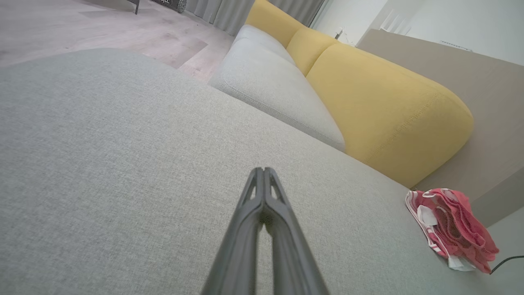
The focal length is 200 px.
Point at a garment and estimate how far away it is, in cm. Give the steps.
Position in the image: (452, 229)
Opposite edges: (429, 190), (476, 269)
Span in pixels = √((476 − 429)² + (269 − 190)²) = 92 px
Actual span ≈ 18.3 cm
Distance from the camera = focal length × actual span / span in pixels = 200 × 18.3 / 92 = 39.8 cm
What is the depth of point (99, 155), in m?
0.19
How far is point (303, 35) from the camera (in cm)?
214.8
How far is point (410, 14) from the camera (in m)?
1.54
